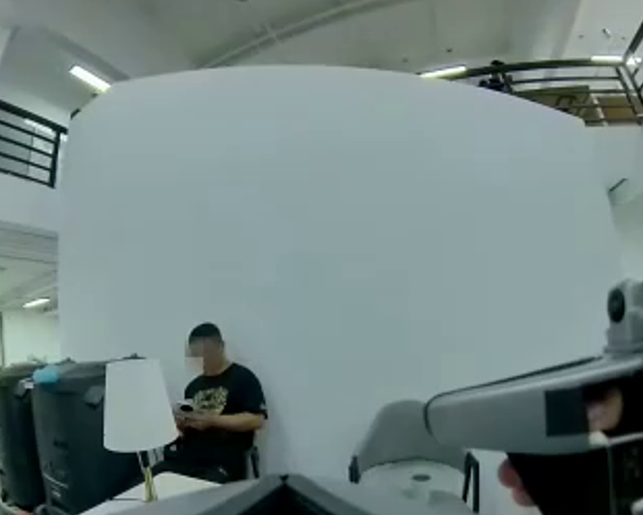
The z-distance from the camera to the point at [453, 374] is 4.3 ft.
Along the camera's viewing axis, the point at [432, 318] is 4.5 ft out.
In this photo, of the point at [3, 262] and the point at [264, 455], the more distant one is the point at [3, 262].
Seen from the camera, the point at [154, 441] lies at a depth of 1.6 ft.
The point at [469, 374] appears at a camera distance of 4.2 ft.
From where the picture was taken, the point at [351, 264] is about 5.0 ft away.
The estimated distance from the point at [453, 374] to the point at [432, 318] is 0.9 ft.
